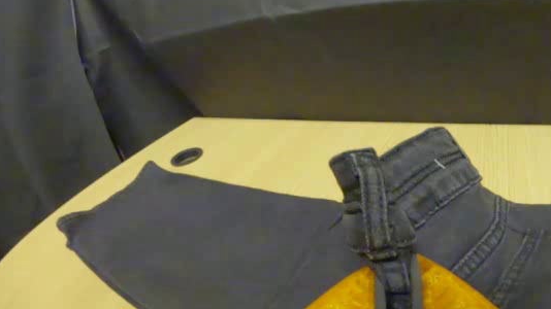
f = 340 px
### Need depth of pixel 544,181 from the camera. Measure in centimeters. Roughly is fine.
around 26 centimeters

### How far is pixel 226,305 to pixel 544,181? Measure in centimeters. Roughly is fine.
around 33 centimeters

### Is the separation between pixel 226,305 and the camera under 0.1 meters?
no

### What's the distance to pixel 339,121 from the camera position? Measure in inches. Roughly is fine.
around 20 inches

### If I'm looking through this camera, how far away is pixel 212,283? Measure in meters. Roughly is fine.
around 0.25 meters

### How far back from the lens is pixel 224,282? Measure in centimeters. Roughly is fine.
around 25 centimeters

